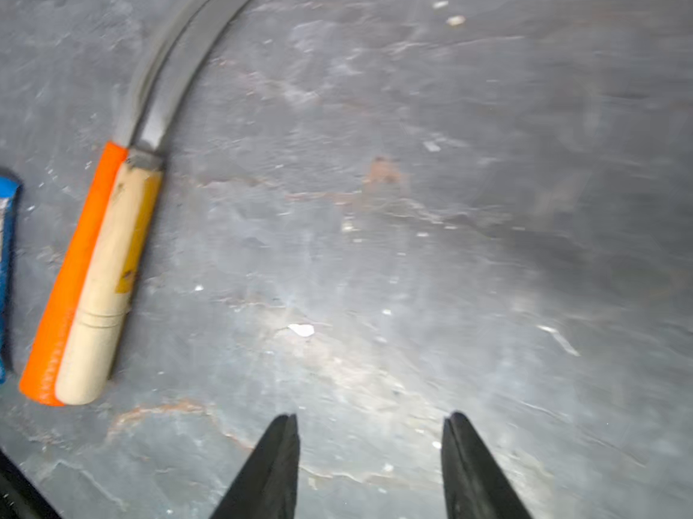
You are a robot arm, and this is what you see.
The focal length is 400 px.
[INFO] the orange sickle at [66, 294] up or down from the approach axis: down
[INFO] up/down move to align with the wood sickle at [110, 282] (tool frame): 4.2 centimeters down
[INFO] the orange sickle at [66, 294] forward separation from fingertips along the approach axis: 11.8 centimeters
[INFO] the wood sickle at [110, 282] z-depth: 21.5 centimeters
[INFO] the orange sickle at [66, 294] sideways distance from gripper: 17.2 centimeters to the left
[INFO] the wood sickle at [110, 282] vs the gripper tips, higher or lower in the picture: higher
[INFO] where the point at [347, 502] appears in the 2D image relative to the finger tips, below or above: below
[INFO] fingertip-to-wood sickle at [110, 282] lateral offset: 14.0 centimeters to the left
